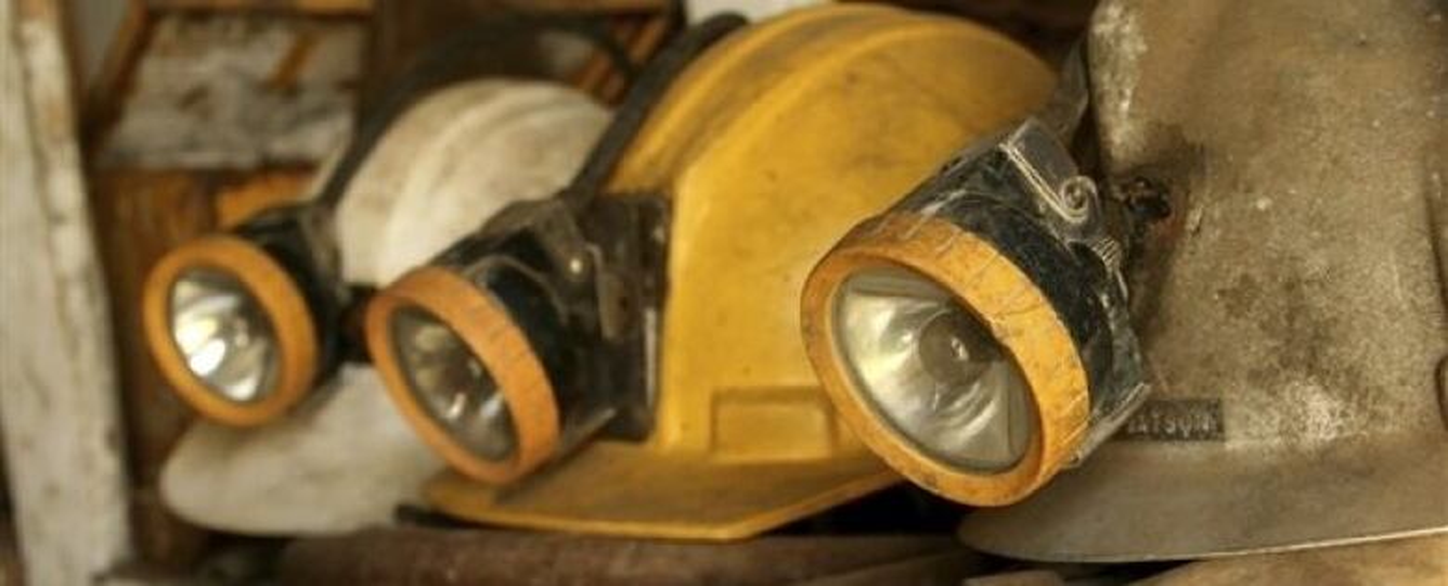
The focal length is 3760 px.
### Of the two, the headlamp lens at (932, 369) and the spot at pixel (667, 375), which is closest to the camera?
headlamp lens at (932, 369)

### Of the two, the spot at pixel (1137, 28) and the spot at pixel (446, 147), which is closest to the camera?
spot at pixel (1137, 28)

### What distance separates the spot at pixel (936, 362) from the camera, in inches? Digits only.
36.1

